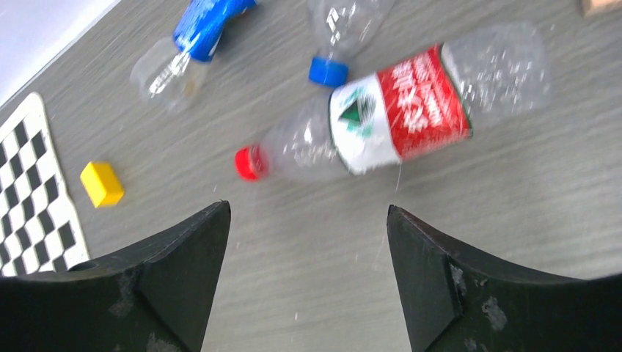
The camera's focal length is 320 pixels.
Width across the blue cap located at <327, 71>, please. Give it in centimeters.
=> about 1.9 cm
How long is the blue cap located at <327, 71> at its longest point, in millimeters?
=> about 30 mm
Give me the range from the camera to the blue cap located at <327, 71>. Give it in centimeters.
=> about 24.5 cm
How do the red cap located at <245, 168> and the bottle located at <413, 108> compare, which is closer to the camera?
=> the bottle
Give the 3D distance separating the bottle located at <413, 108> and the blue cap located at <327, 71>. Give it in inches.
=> about 3.2 in
